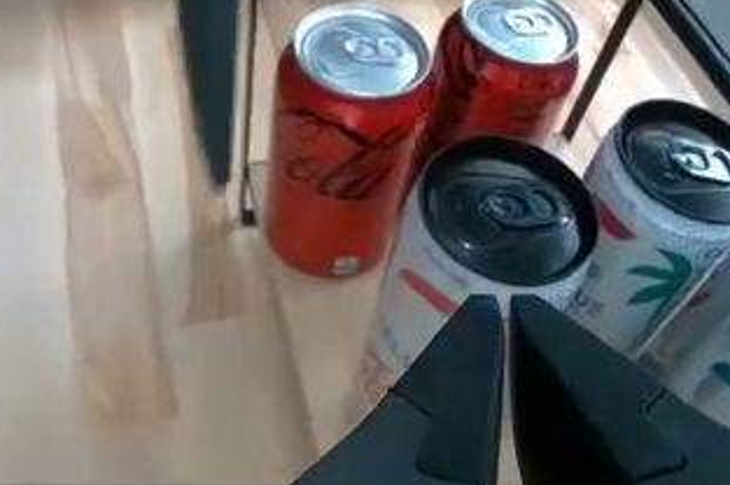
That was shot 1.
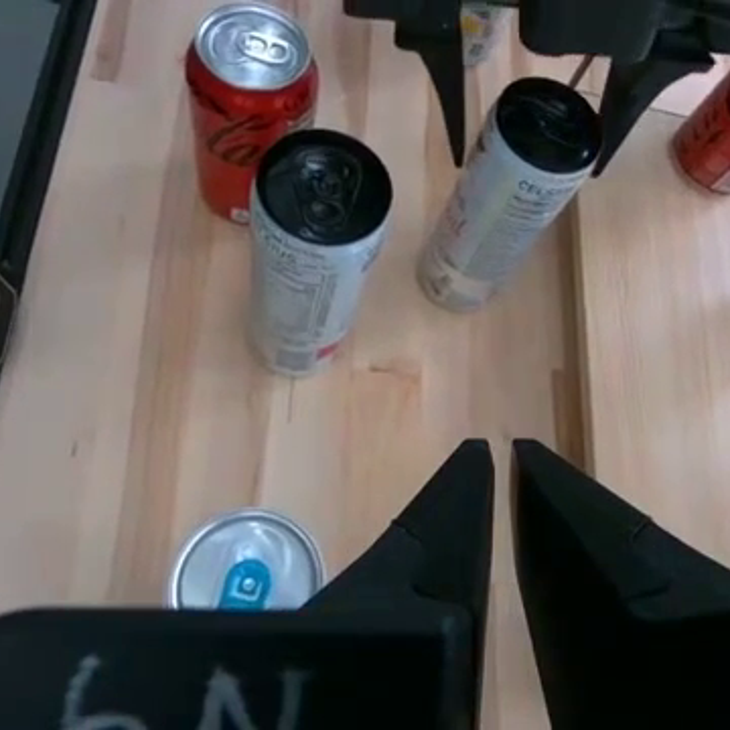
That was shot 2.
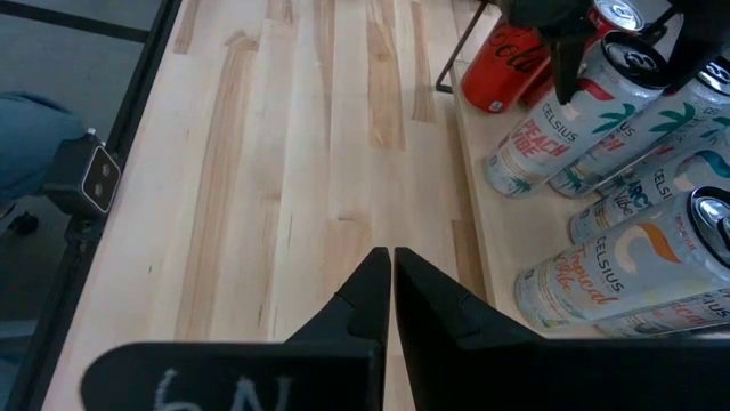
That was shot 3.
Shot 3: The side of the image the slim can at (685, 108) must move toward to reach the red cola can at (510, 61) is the left.
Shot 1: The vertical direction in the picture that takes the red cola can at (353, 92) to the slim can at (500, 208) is down.
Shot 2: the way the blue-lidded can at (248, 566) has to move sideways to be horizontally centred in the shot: right.
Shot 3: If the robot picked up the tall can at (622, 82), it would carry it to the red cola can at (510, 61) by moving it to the left in the frame.
